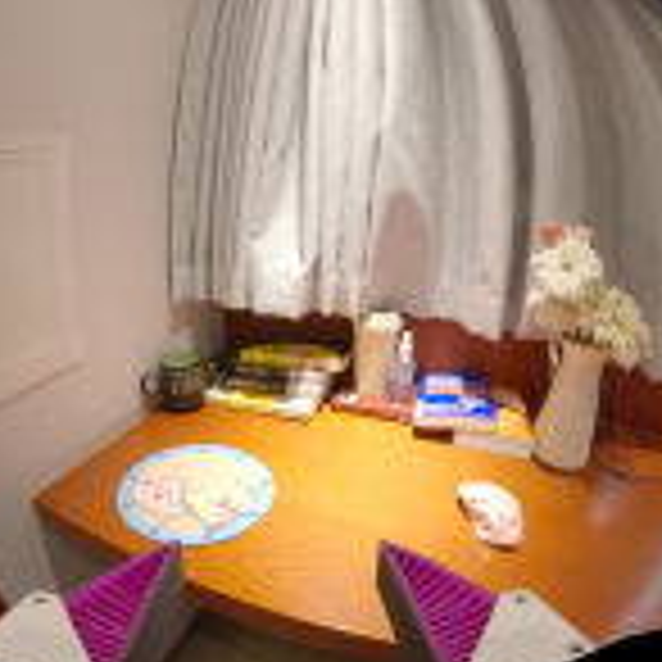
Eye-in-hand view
nearer the camera, the spot at [165, 455] or the spot at [6, 215] - The spot at [6, 215].
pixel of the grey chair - No grey chair in view.
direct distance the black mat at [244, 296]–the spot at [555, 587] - Can't see any black mat.
the spot at [233, 555] depth estimate - 380 mm.
orange wooden desk (x, y) - [355, 546]
round mouse mat pixel - [197, 491]
